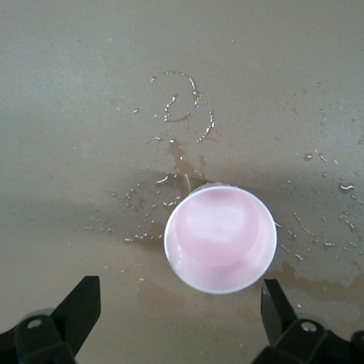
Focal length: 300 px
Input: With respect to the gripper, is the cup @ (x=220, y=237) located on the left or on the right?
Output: right
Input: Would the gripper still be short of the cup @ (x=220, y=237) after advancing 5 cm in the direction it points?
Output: yes
